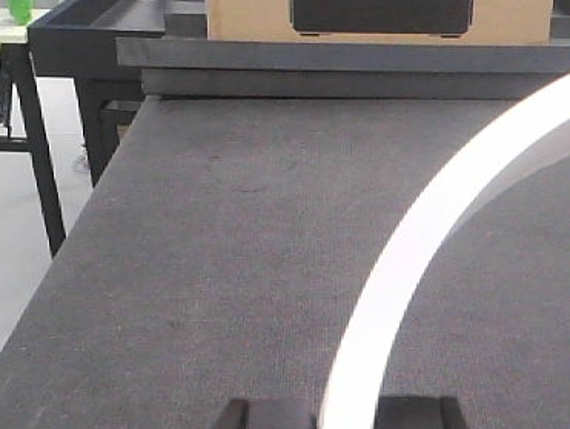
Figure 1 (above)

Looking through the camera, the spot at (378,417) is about 9.5 cm away.
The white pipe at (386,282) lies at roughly 10.6 cm from the camera.
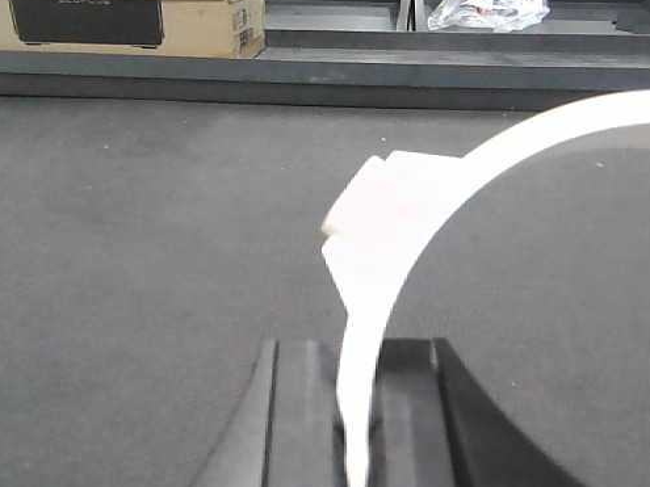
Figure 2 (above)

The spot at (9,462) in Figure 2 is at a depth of 45.7 cm.
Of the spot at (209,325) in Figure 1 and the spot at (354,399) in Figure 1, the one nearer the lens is the spot at (354,399) in Figure 1.
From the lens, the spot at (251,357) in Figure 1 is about 55.5 cm away.
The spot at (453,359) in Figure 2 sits 10.4 cm from the camera.
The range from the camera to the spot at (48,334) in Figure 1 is 58.2 cm.
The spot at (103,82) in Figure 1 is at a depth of 125.2 cm.
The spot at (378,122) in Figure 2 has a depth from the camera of 98.9 cm.
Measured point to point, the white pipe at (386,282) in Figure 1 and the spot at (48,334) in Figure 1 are 51.9 cm apart.
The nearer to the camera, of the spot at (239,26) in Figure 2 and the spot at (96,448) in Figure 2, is the spot at (96,448) in Figure 2.
